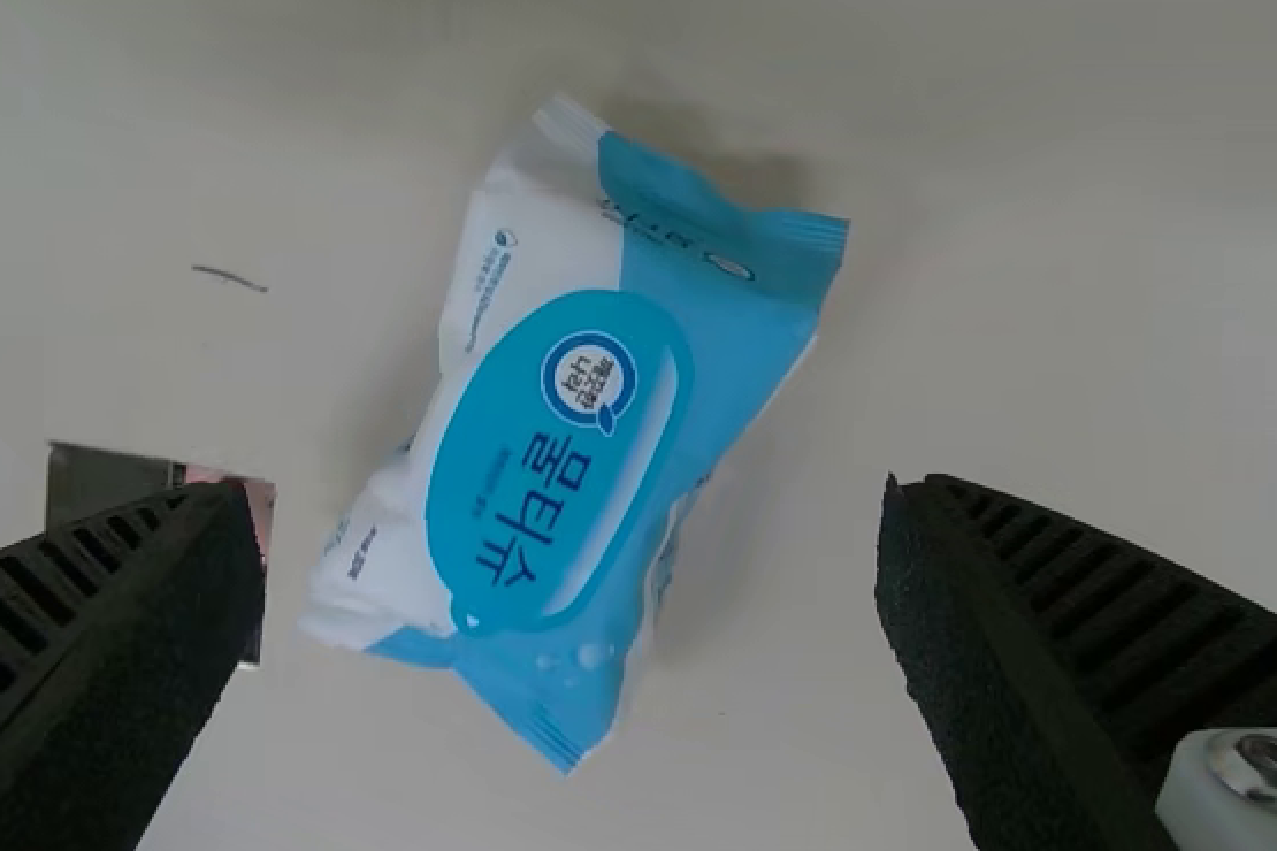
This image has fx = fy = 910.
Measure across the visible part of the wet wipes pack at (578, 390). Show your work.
Physical size ≈ 13.4 cm
Edge pixels: (435, 665), (693, 172)
Apparent size = √((693 − 435)² + (665 − 172)²) = 556 px
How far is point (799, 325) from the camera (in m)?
0.195
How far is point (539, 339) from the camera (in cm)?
19.6
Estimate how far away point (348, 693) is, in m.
0.272
